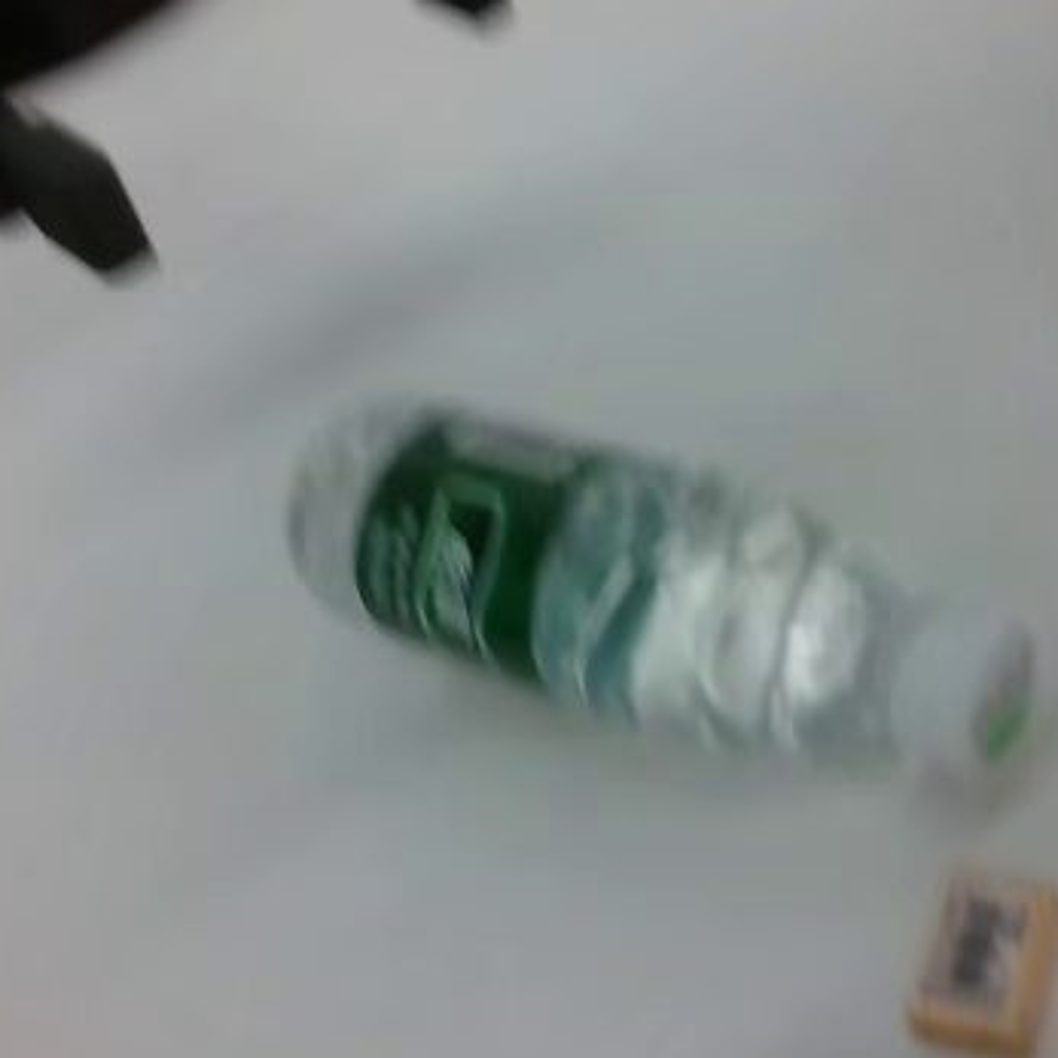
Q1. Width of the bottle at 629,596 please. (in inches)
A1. ~2.3in

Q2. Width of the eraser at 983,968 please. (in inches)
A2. ~0.9in

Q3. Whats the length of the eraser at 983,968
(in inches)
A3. ~1.3in

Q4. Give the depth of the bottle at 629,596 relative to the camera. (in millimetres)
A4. ~384mm

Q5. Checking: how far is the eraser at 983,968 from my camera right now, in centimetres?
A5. ~34.6cm

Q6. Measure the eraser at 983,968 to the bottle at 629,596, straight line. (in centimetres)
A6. ~10.2cm

